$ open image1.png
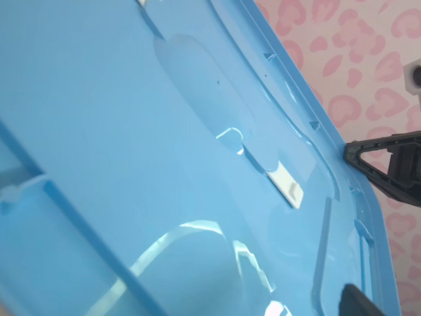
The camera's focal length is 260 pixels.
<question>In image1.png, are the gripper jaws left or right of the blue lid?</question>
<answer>Right.</answer>
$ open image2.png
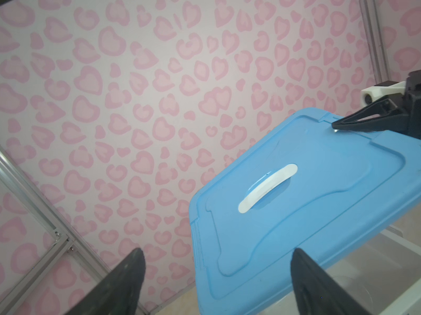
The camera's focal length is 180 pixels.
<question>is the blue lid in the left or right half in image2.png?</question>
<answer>Right.</answer>
